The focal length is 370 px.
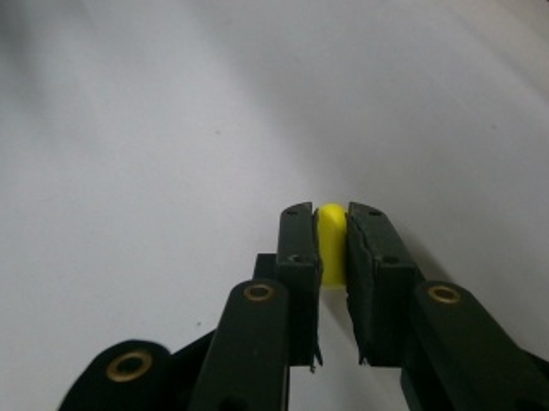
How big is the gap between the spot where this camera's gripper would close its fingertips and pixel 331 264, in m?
0.023

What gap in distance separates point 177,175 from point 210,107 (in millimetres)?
33

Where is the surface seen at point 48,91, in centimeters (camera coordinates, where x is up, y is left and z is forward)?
(5.2, 10.3, 17.5)

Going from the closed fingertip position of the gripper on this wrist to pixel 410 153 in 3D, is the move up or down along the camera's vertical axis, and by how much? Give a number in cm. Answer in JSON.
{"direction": "up", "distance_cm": 2.6}

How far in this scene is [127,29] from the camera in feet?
0.596

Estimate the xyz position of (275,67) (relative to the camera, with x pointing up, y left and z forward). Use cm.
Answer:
(5.9, -0.1, 15.8)

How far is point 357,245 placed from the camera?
0.082m

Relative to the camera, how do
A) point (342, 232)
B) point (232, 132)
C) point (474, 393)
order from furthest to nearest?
point (232, 132) > point (342, 232) > point (474, 393)

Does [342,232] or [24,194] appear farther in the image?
[24,194]

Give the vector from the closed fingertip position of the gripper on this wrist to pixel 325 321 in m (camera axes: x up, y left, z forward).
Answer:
(-0.031, -0.002, 0.007)

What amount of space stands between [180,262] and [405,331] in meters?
0.087

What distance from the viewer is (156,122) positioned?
159mm

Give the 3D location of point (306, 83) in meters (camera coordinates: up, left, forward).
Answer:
(0.050, -0.013, 0.153)

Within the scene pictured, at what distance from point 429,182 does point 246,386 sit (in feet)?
0.343

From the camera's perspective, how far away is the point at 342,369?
113 mm

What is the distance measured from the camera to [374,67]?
0.491 ft

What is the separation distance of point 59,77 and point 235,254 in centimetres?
12.4

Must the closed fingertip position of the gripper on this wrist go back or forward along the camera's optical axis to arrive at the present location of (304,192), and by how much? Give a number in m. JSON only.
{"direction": "forward", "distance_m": 0.024}

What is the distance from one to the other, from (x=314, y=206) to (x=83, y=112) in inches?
4.42

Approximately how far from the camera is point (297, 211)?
0.316 ft

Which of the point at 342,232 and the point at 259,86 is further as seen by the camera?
the point at 259,86

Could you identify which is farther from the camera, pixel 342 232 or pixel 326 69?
pixel 326 69

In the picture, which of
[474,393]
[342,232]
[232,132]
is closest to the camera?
[474,393]

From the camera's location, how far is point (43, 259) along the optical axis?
0.474ft

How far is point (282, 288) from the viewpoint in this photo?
0.230ft

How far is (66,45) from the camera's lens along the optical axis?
0.185 m

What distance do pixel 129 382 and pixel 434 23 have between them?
0.546 ft
